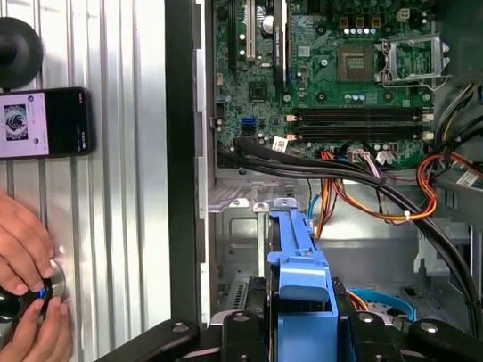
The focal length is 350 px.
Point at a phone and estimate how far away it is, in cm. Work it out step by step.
Position in the image: (39, 123)
Opposite edges: (39, 90), (44, 157)
Span in pixels = sqrt((44 - 39)^2 + (157 - 90)^2) = 67 px
Real span ≈ 7.8 cm
Depth = focal length * real span / span in pixels = 350 * 7.8 / 67 = 40.7 cm
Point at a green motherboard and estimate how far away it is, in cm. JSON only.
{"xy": [364, 3], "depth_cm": 39.3}
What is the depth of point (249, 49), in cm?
38.4
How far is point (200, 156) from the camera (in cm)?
25.0
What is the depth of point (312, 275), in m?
0.125
